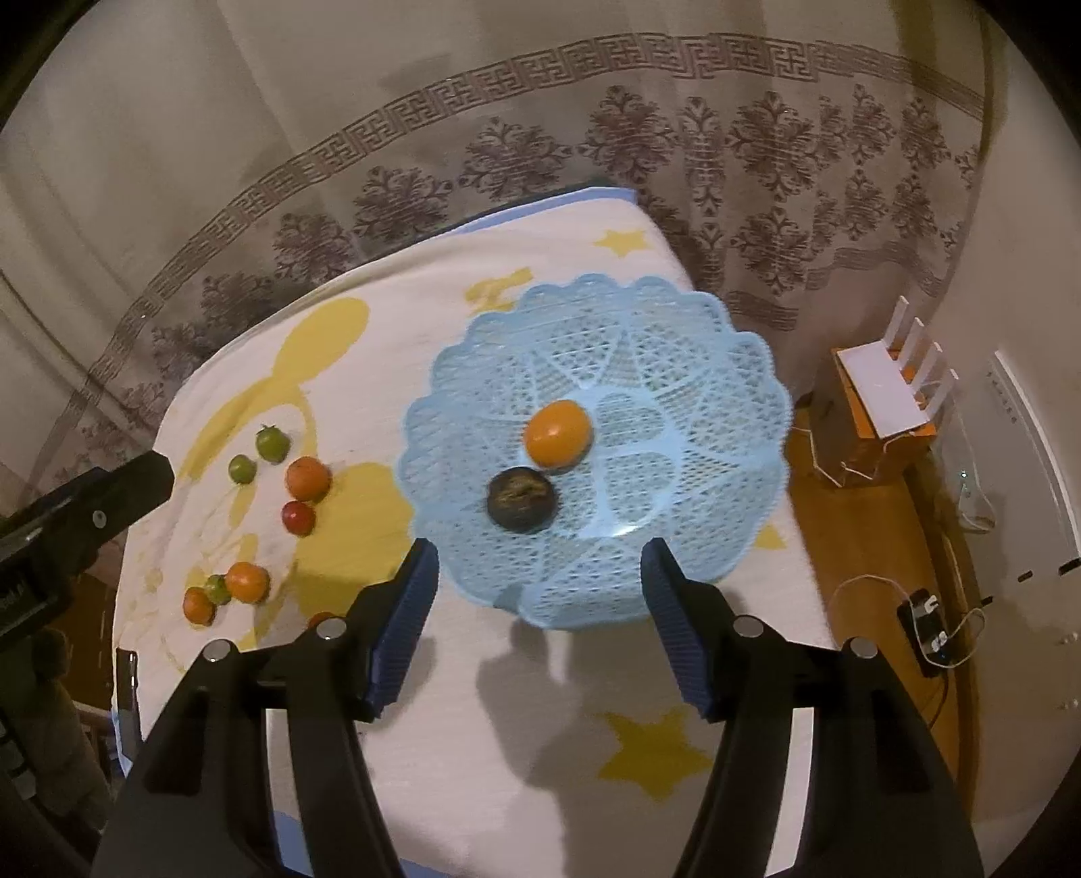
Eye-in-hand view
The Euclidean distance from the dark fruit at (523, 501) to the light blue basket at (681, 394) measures 120 millimeters.
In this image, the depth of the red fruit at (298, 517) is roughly 294 millimeters.
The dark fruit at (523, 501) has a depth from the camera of 228 millimeters.
